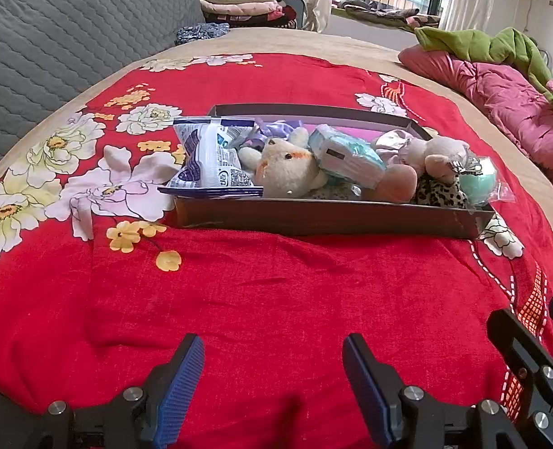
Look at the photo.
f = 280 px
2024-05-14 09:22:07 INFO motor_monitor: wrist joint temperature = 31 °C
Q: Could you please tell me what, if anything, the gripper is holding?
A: The gripper isn't holding anything; its fingers are open and empty.
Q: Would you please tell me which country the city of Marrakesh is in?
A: Morocco
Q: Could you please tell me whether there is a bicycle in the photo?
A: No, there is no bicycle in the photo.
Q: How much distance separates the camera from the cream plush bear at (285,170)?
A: About 20.9 cm.
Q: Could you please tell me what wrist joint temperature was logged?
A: 31 °C
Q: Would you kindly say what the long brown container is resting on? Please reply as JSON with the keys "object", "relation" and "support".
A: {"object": "long brown container", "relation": "on", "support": "red floral fabric"}
